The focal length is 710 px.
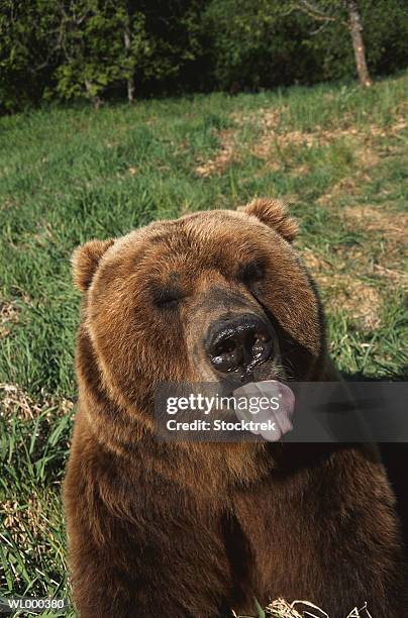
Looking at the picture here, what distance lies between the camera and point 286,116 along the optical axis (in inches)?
366

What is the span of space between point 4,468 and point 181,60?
2463cm

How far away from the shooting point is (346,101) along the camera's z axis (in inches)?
371

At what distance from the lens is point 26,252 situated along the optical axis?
17.1 feet

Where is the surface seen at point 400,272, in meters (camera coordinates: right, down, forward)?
(1.36, -0.25, 4.87)

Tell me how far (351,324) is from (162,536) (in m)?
2.41

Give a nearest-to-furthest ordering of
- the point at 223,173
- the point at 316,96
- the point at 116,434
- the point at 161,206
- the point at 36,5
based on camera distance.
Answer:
the point at 116,434, the point at 161,206, the point at 223,173, the point at 316,96, the point at 36,5

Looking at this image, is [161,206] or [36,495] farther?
[161,206]

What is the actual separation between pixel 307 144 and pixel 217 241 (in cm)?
644

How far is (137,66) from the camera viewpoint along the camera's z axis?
71.7 feet

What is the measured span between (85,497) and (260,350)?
76 cm

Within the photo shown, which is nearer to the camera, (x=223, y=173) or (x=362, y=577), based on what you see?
(x=362, y=577)

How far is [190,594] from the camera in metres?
2.00

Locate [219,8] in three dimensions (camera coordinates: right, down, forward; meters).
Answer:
(0.61, -11.65, 27.34)

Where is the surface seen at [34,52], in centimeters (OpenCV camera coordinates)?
(-499, -758, 2080)

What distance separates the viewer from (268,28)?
26891 millimetres

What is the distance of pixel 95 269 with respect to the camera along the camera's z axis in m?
2.36

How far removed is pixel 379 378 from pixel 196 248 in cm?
172

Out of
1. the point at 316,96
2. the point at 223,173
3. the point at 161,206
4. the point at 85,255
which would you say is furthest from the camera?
the point at 316,96

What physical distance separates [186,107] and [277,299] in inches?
540

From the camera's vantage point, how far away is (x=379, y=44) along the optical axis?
87.4 ft

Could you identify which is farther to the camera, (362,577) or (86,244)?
(86,244)

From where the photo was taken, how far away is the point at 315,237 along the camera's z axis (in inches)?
211
